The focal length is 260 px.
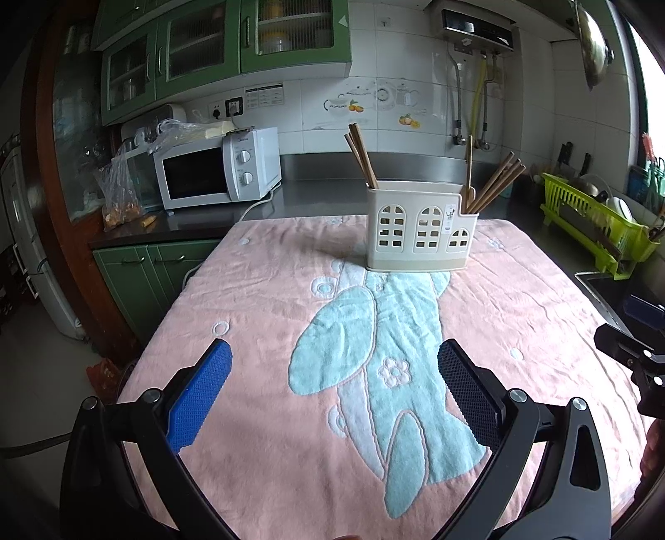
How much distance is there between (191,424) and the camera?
0.217 feet

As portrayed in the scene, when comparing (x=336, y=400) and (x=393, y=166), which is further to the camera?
(x=393, y=166)

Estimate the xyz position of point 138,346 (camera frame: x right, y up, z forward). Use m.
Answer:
(-1.054, -0.417, 1.027)

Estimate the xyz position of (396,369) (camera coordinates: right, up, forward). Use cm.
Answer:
(7.0, -11.5, 27.1)

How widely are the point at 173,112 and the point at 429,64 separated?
1.14 metres

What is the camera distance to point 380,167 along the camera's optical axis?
1079mm

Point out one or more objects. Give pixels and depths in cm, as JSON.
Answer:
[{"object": "pink towel", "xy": [257, 298], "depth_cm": 37.9}]

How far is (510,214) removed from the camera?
74.5 cm

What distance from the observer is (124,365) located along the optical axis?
0.91m

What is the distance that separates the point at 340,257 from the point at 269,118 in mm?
867

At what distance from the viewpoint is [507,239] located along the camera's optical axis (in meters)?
0.53

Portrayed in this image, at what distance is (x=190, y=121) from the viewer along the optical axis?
885mm

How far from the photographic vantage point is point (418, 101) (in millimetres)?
920

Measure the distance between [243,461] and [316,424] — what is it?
0.08 meters

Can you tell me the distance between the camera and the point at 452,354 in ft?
0.31

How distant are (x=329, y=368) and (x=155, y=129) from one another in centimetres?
119.7

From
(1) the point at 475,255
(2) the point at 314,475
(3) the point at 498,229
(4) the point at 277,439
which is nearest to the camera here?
(2) the point at 314,475
